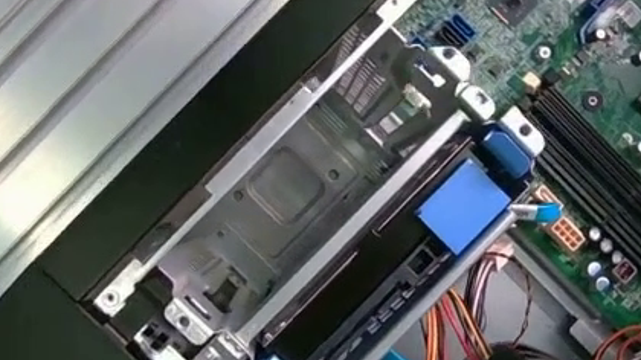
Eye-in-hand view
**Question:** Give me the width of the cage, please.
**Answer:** 5.4 cm

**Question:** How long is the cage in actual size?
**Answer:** 13.1 cm

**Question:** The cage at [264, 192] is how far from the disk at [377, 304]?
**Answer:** 16.3 cm

